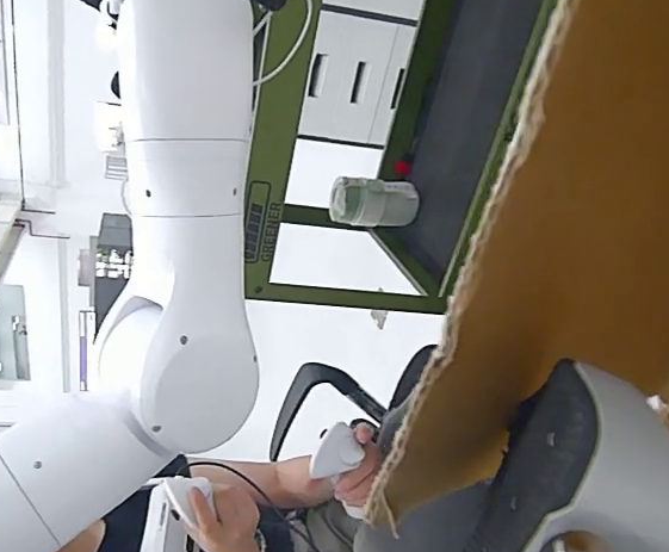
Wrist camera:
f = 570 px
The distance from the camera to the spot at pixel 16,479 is 0.33 meters.
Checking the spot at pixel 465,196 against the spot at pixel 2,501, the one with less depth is the spot at pixel 2,501.
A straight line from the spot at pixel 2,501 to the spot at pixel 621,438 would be 0.37 meters long.
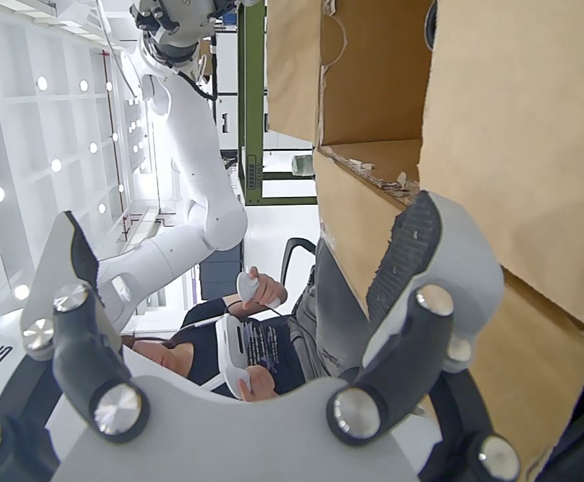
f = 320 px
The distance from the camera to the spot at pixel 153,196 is 6.89 meters.
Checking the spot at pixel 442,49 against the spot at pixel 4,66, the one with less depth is the spot at pixel 442,49.
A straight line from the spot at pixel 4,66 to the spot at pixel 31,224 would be 2.61 meters long.
